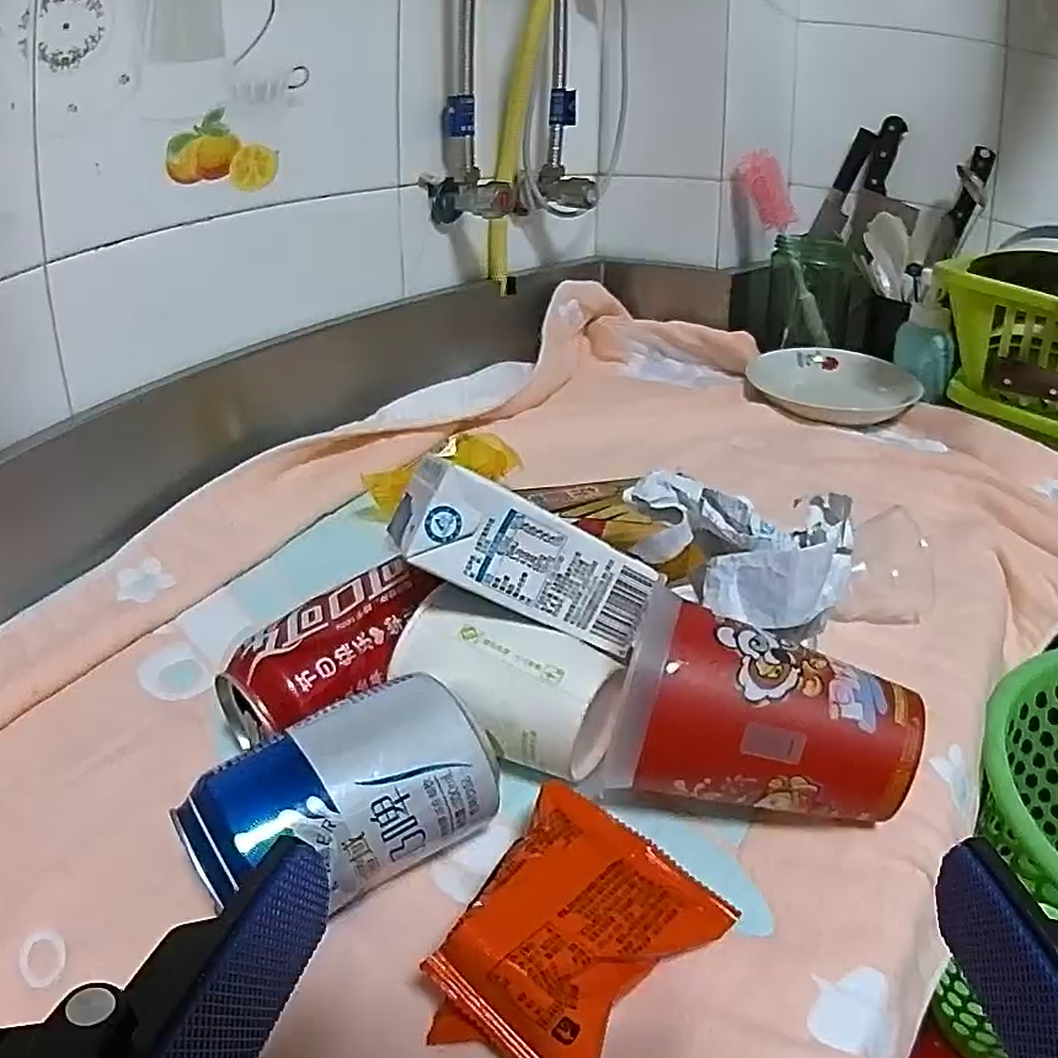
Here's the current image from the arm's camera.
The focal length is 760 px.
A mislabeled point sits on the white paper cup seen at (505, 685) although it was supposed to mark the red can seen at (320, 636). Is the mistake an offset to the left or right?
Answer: Right.
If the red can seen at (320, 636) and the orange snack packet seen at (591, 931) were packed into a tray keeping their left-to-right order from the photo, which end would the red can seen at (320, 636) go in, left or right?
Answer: Left.
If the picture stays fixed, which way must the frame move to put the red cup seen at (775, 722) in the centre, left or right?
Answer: Right.
